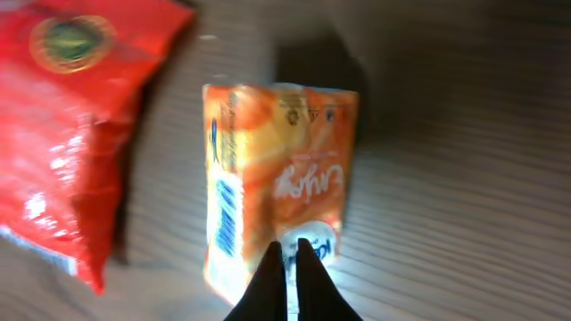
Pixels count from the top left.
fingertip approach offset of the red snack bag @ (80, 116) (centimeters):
4.2
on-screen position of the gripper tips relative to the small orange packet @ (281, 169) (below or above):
below
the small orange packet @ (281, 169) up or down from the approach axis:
up
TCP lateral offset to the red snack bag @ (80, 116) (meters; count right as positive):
-0.083
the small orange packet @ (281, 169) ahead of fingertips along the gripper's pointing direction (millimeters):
12
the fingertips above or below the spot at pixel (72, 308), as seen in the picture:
above
